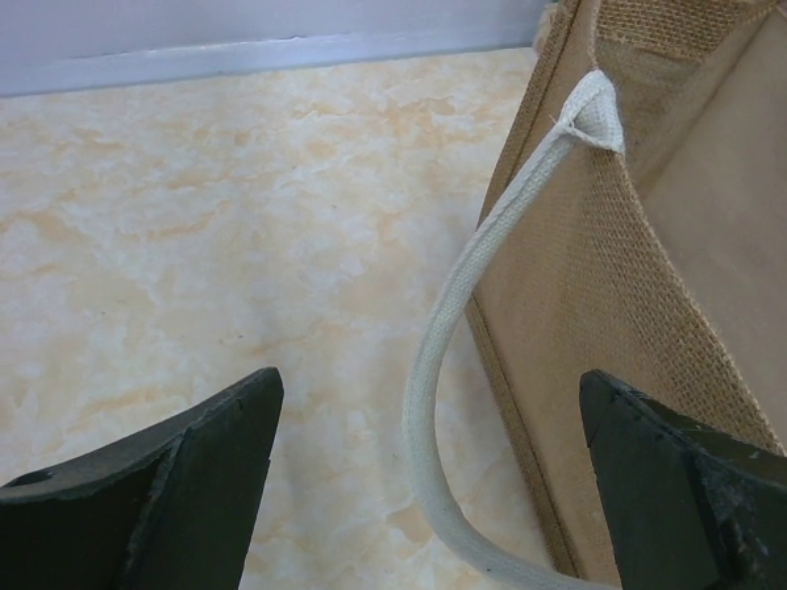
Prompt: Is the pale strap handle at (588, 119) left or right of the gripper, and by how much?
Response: right 0.050 meters

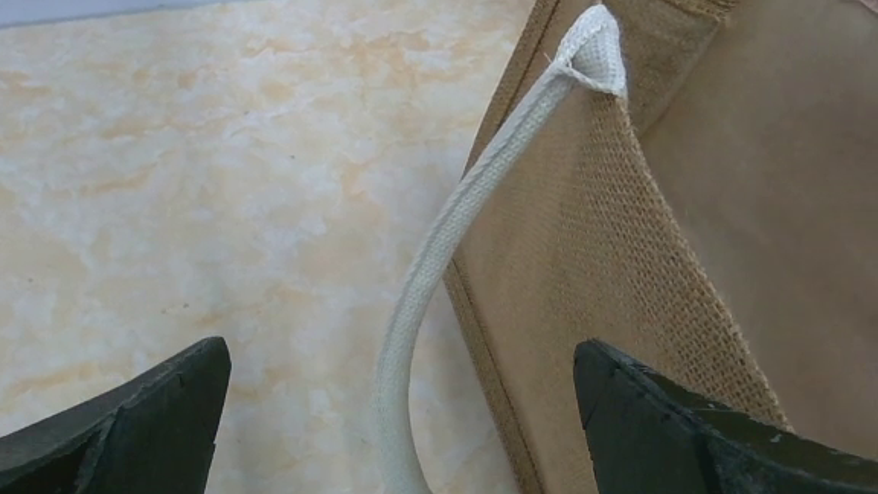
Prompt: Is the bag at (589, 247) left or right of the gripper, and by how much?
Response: right 0.056 meters

